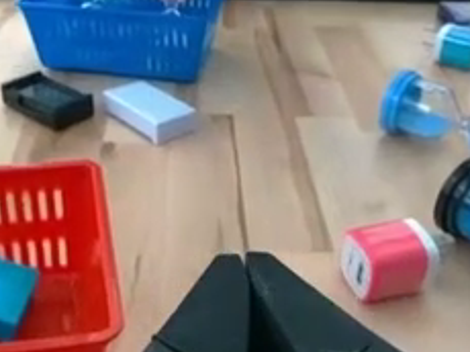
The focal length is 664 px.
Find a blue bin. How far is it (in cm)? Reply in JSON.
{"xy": [123, 23], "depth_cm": 49.9}
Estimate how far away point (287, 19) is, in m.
0.651
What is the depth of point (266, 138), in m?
0.441
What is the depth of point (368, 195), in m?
0.384
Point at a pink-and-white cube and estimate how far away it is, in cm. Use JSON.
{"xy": [389, 258], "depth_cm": 29.4}
